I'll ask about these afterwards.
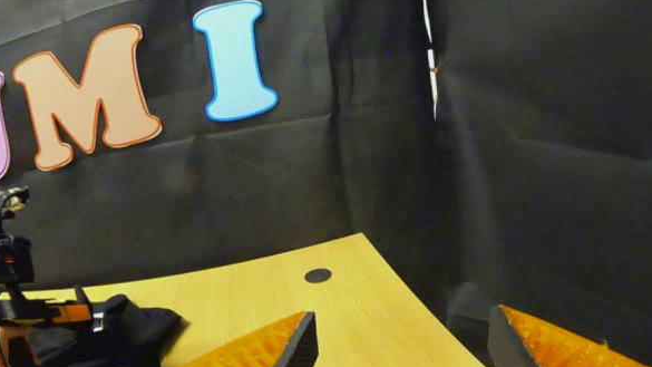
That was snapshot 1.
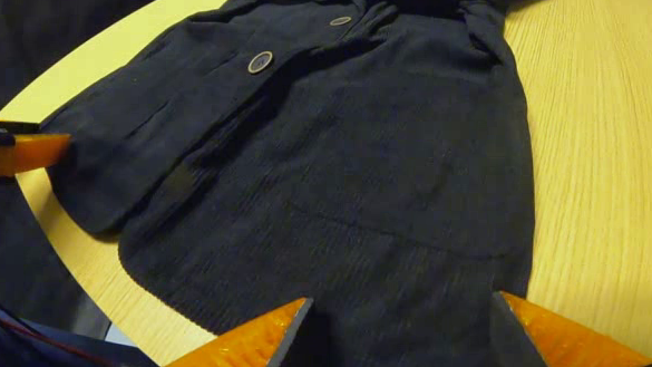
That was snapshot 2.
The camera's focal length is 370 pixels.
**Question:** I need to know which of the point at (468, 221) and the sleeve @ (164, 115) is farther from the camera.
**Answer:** sleeve @ (164, 115)

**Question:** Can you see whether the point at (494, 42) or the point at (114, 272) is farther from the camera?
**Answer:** point at (494, 42)

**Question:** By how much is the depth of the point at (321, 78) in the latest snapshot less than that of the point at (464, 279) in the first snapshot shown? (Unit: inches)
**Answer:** 32.0

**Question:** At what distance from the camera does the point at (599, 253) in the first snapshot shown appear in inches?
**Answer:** 23.6

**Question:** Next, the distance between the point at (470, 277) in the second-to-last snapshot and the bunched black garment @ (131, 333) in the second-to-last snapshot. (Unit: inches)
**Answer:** 37.0

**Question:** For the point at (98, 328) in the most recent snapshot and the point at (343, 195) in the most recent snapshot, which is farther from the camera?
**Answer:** point at (98, 328) in the most recent snapshot

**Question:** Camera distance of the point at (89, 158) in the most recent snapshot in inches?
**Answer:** 9.8

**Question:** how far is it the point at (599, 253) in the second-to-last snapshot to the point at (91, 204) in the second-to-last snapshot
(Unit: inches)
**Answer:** 45.5

